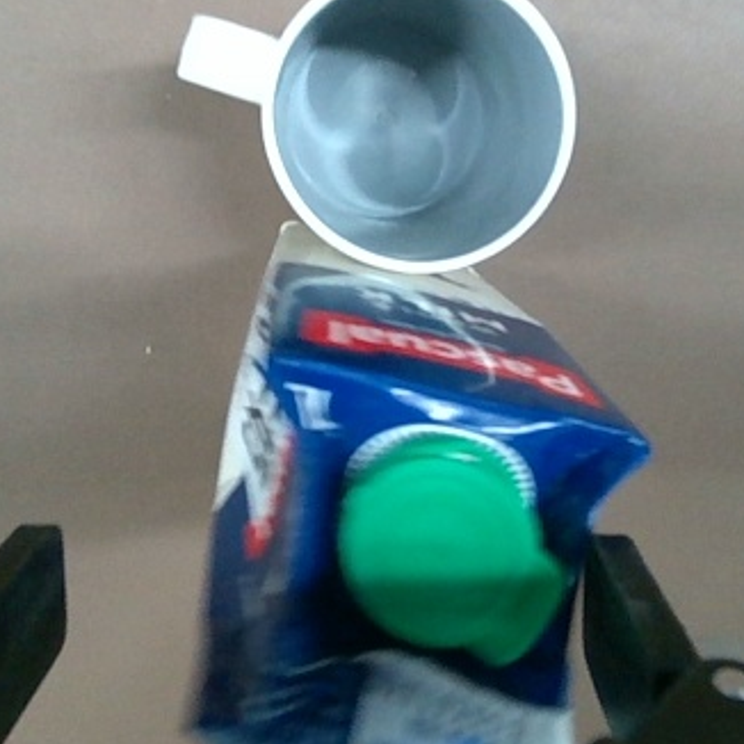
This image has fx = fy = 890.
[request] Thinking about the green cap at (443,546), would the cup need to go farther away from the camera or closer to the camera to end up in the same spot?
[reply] closer
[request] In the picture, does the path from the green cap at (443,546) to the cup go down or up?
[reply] up
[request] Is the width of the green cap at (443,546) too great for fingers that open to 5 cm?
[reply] no
